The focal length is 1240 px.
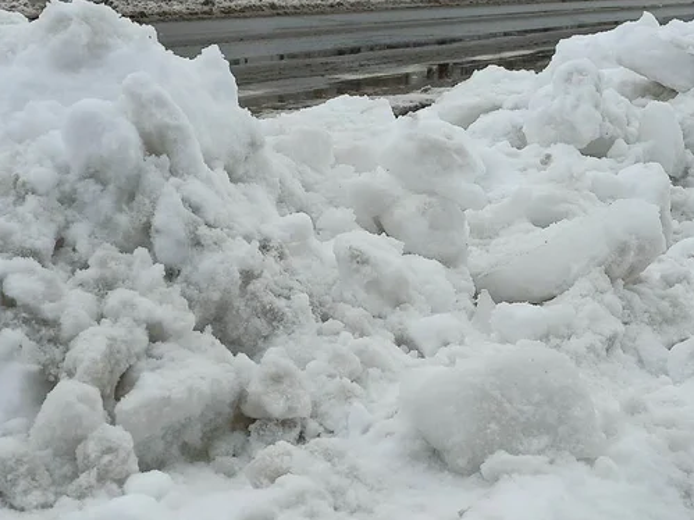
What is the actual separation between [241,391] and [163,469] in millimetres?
232

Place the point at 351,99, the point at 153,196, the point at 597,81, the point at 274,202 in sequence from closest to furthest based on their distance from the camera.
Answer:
1. the point at 153,196
2. the point at 274,202
3. the point at 597,81
4. the point at 351,99

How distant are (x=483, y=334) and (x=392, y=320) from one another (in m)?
0.22

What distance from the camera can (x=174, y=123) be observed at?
8.98 feet

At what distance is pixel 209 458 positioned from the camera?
92.2 inches

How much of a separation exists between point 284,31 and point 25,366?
10.7 m

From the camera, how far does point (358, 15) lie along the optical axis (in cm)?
1554

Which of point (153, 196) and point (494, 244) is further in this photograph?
point (494, 244)

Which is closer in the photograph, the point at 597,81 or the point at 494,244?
the point at 494,244

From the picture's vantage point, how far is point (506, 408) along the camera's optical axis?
2.32 m

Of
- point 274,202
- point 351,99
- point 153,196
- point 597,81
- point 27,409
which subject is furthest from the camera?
point 351,99

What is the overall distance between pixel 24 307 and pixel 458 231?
1363 mm

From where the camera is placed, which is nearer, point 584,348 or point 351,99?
point 584,348

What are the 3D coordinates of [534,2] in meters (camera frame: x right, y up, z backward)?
(3.04, 4.17, -19.94)

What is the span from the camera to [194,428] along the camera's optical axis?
91.6 inches

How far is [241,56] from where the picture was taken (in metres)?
10.1

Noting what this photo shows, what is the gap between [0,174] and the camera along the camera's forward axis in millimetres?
2584

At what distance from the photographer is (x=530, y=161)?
427cm

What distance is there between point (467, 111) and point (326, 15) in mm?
10288

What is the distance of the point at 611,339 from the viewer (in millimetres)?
2963

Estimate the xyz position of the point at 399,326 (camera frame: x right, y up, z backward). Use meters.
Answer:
(0.12, -0.15, -2.87)

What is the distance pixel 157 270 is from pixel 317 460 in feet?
1.74

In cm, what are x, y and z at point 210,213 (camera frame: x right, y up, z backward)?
(-30, 10, -269)
